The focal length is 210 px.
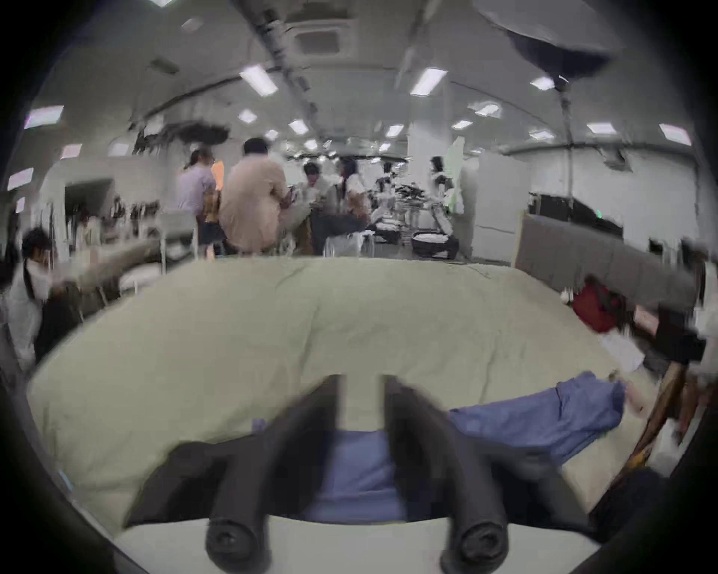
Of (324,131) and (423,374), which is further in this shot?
(324,131)

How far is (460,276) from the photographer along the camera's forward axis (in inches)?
34.47

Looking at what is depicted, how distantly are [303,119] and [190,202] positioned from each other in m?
6.619

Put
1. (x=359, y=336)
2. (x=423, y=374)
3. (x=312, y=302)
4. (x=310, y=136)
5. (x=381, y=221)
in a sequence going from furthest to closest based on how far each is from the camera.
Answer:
1. (x=310, y=136)
2. (x=381, y=221)
3. (x=312, y=302)
4. (x=359, y=336)
5. (x=423, y=374)

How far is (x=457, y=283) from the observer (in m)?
0.785

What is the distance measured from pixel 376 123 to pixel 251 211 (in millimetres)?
7607

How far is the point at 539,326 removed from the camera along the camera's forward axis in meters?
0.498

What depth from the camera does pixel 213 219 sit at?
1355 millimetres

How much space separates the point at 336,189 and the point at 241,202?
1.030m

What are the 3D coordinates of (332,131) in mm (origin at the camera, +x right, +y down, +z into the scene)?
(-1006, -5811, 6525)

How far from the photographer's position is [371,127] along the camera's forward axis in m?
6.355

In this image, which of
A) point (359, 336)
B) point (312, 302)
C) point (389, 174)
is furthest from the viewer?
point (389, 174)

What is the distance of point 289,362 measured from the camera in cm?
36.0

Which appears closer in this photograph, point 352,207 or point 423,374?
point 423,374

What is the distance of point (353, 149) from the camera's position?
6.852 meters

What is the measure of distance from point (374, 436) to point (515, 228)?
12.156 feet

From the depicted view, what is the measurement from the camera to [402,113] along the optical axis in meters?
5.392

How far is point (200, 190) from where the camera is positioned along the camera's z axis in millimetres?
1172

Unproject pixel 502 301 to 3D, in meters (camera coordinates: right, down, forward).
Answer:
(0.511, 0.048, 0.653)

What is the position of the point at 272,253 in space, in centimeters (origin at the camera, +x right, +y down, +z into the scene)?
(-60.3, -23.7, 137.7)

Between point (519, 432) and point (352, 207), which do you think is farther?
point (352, 207)

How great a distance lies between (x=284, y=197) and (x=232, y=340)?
1.260m

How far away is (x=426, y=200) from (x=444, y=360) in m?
2.986
